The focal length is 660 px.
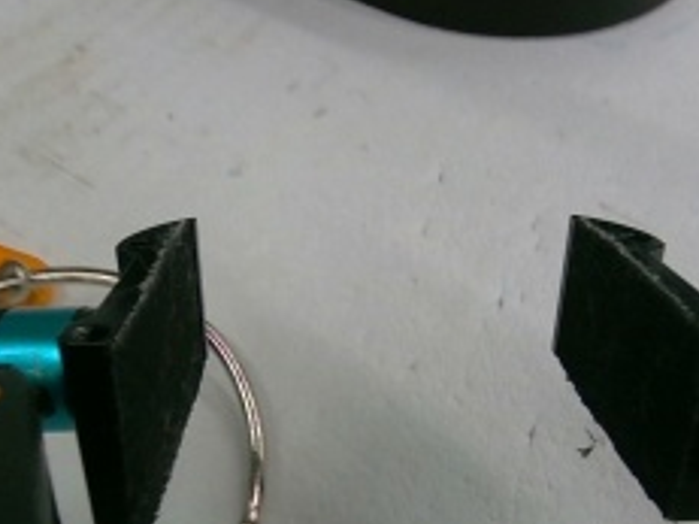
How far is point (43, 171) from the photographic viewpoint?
0.602 ft

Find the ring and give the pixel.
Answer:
(243, 452)

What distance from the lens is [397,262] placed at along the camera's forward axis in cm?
16.5

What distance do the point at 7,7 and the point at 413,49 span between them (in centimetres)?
14.3

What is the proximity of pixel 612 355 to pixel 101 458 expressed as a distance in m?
0.071

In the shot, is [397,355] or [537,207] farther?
[537,207]

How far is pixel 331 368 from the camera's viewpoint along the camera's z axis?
0.482 ft

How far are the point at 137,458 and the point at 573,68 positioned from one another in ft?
0.604

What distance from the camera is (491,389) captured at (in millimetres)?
144

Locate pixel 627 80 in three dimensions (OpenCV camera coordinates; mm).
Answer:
(85, -56, 208)

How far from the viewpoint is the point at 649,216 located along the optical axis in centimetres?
17.5

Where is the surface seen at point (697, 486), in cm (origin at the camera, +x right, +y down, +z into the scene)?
(4.3, 2.8, 8.0)

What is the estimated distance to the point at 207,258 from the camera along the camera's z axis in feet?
0.542

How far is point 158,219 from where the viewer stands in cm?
17.3

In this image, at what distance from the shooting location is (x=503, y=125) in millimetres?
195

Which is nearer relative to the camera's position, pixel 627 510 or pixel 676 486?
pixel 676 486

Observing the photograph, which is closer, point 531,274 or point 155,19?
point 531,274

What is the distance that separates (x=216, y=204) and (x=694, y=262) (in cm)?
12.3
